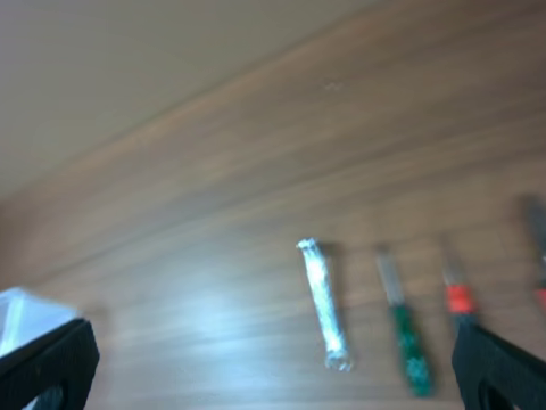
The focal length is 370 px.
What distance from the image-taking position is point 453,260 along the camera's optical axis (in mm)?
329

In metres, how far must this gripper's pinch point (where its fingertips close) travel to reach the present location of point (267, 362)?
0.312

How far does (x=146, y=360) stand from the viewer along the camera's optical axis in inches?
18.16

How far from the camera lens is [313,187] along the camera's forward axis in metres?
0.438

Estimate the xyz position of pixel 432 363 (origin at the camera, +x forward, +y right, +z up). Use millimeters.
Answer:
(306, 133, -133)

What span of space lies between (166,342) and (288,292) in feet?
0.575

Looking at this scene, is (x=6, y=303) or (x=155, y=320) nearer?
(x=155, y=320)

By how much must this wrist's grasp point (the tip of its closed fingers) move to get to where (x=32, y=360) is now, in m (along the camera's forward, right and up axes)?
(-0.024, -0.047, 0.005)

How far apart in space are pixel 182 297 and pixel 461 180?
350 mm

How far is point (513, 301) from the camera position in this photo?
295 mm

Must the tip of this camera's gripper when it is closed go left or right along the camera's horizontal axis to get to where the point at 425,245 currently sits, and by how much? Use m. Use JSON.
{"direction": "right", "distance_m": 0.144}

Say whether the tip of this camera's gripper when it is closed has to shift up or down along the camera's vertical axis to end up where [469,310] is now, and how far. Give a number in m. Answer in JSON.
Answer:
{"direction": "down", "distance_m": 0.051}

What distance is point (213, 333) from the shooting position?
428mm

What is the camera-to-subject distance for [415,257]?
0.347m

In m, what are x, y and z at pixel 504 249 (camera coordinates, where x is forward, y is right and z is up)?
(0.312, 0.198, -0.038)

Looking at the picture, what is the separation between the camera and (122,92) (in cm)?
61.6

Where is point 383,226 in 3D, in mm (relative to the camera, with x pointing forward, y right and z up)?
(375, 113, -21)

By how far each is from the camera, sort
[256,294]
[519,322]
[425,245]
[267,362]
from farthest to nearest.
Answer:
1. [256,294]
2. [267,362]
3. [425,245]
4. [519,322]

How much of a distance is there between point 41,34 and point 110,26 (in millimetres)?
99

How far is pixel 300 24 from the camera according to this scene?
1.723 ft

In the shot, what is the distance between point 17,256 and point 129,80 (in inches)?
17.13

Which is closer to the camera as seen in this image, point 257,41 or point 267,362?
point 267,362

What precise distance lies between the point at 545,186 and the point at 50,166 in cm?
85.0

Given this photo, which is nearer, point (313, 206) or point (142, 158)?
point (313, 206)

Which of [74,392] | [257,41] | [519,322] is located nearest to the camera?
[74,392]

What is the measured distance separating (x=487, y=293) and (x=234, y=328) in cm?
25.6

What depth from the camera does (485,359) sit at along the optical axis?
0.265 ft
